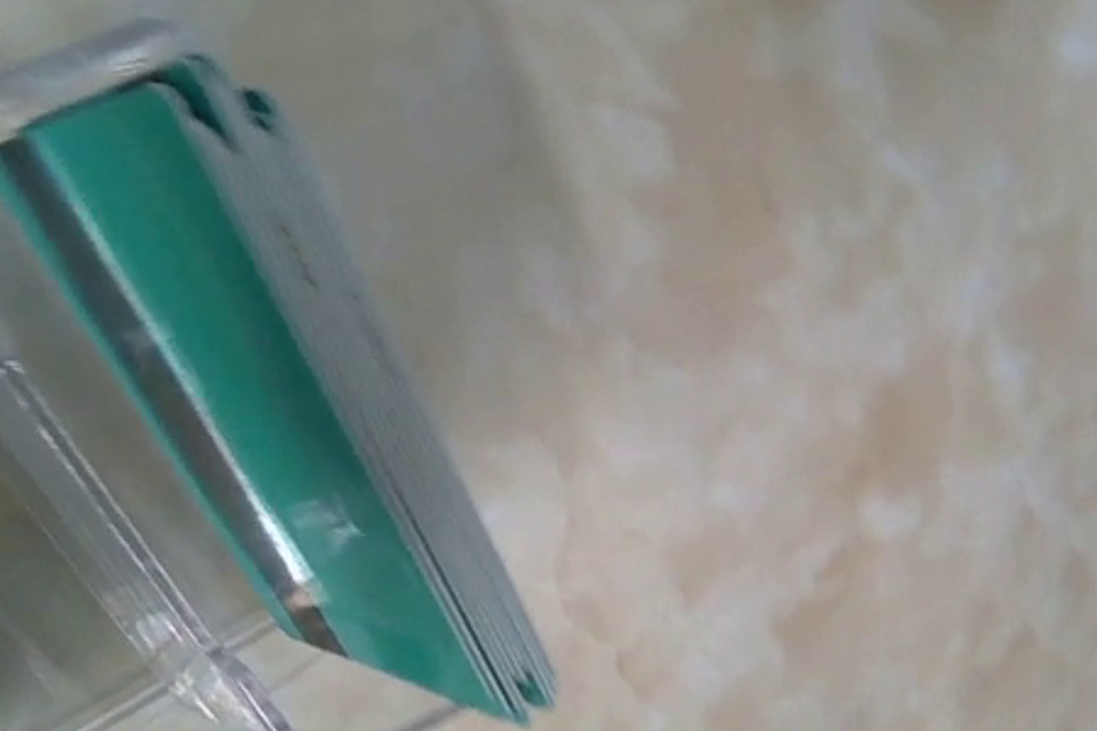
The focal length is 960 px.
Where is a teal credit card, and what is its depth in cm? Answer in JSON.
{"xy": [164, 196], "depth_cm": 10.1}
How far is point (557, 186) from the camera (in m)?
0.198
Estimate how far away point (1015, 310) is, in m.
0.279
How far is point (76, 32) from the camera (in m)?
0.150
